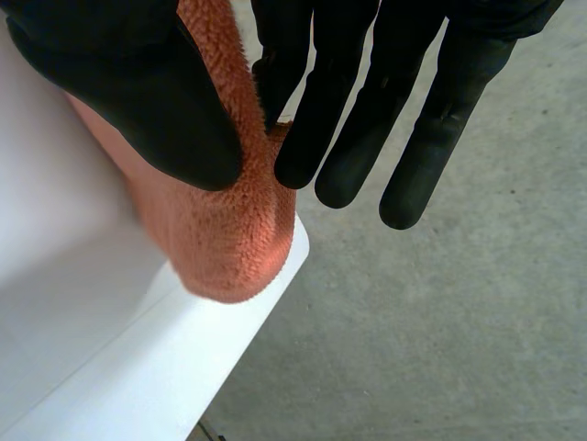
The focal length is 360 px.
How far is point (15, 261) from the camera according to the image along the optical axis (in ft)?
0.971

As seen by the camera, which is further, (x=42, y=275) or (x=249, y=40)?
(x=249, y=40)

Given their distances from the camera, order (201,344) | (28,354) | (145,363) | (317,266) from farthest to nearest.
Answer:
(317,266), (201,344), (145,363), (28,354)

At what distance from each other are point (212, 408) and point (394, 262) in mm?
797

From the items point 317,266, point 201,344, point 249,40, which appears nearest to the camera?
point 201,344

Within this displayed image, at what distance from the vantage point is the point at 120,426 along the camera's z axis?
1.049 feet

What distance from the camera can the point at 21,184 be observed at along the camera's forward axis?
32.2 centimetres

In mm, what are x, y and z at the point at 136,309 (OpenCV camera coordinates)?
(-160, 95, 374)

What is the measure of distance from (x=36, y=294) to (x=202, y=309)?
7.36 inches

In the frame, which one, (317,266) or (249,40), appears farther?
(317,266)

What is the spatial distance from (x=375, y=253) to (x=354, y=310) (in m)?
0.154

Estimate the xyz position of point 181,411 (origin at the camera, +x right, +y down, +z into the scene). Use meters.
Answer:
(-0.114, 0.202, 0.376)

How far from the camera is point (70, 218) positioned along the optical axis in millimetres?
348

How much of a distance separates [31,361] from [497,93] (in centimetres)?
68.1

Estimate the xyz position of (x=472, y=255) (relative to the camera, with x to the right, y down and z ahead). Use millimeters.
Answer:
(343, 72, 675)

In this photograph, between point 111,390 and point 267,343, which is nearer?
point 111,390

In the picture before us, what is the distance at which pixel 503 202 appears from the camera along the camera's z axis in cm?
62.4

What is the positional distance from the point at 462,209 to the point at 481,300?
0.638ft

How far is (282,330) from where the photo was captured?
90.8 centimetres

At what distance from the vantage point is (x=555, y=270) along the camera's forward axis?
63.5 centimetres

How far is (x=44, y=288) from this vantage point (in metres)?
0.308

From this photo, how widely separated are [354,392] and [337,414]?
102 mm

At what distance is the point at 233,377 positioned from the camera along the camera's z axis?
3.405ft
